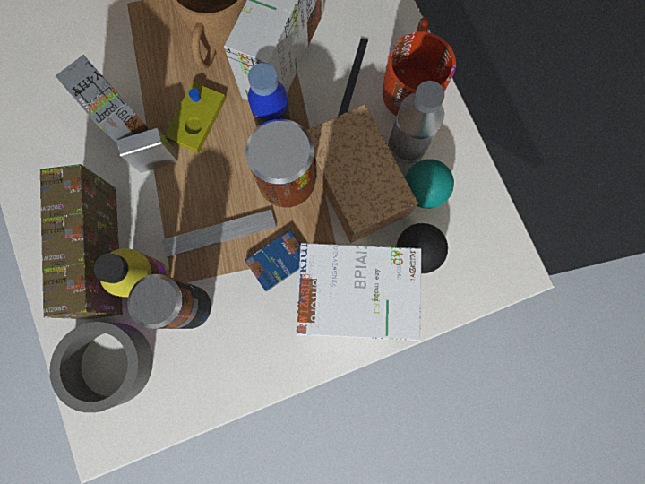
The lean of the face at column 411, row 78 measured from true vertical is 90°.
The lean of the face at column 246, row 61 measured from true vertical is 0°.
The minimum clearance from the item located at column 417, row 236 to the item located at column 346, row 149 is 1.6 centimetres.
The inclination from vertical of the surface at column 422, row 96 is 89°.
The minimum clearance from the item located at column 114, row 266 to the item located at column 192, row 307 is 1.1 centimetres.
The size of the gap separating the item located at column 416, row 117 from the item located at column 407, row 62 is 0.9 centimetres.
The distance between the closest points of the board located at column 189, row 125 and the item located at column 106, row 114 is 1.1 centimetres.
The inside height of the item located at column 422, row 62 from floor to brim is 7.2 centimetres.
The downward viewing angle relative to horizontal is 80°.
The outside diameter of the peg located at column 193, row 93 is 1.3 centimetres.
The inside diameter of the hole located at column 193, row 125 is 2.4 centimetres.
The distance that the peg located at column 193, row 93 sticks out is 1.2 centimetres.
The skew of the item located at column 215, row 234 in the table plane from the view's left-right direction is 16°.
